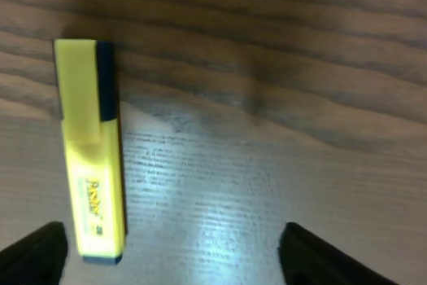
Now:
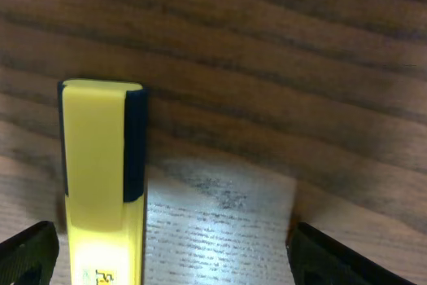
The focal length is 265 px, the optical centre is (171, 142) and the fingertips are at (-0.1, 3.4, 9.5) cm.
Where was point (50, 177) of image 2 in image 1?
[52, 116]
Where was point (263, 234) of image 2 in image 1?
[209, 152]
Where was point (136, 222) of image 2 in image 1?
[111, 138]
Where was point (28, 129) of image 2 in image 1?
[34, 79]
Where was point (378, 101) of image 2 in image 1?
[283, 44]
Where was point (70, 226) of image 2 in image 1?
[65, 142]
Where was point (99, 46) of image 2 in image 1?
[78, 16]
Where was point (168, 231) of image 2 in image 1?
[140, 154]
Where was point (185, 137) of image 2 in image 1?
[142, 77]
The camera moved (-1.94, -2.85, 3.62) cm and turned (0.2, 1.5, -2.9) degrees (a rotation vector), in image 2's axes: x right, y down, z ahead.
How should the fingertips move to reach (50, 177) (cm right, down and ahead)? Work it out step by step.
Match in image 1: (52, 116)
Lens distortion: small
With the camera's turn undone = (52, 116) rotated by (-0.2, -1.5, 2.9) degrees = (45, 110)
Shift in y = 110 - 177 = -67 px
Pixels from centre = 110 - 142 = -32 px
Depth = (focal length * move down - pixels from centre * move ahead) / shift = (265 * (-2.85) - (-32) * 3.62) / (-67) = (-755.25 - (-115.84)) / (-67) = -639.41 / (-67) = 9.5 cm
Right of the camera = (x - centre x) * depth / focal length = (50 - 171) * 9.5 / 265 = -4.3 cm
Down from the camera = (y - centre y) * depth / focal length = (177 - 142) * 9.5 / 265 = 1.3 cm
Offset = (right, down, depth) - fingertips = (-4.3, 1.3, 9.5) - (-0.1, 3.4, 9.5) = (-4.2, -2.1, 0.0) cm
Would closing now pinch that exact spot? no
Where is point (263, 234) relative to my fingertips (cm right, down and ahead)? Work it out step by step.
Match in image 1: (209, 152)
Lens distortion: small
With the camera's turn undone = (209, 152) rotated by (-0.2, -1.5, 2.9) degrees = (201, 155)
Shift in y = 155 - 234 = -79 px
Pixels from centre = 155 - 142 = 13 px
Depth = (focal length * move down - pixels from centre * move ahead) / shift = (265 * (-2.85) - 13 * 3.62) / (-79) = (-755.25 - 47.06) / (-79) = -802.31 / (-79) = 10.2 cm
Right of the camera = (x - centre x) * depth / focal length = (263 - 171) * 10.2 / 265 = 3.5 cm
Down from the camera = (y - centre y) * depth / focal length = (234 - 142) * 10.2 / 265 = 3.5 cm
Offset = (right, down, depth) - fingertips = (3.5, 3.5, 10.2) - (-0.1, 3.4, 9.5) = (3.6, 0.1, 0.7) cm
Would closing now pinch that exact spot? maybe
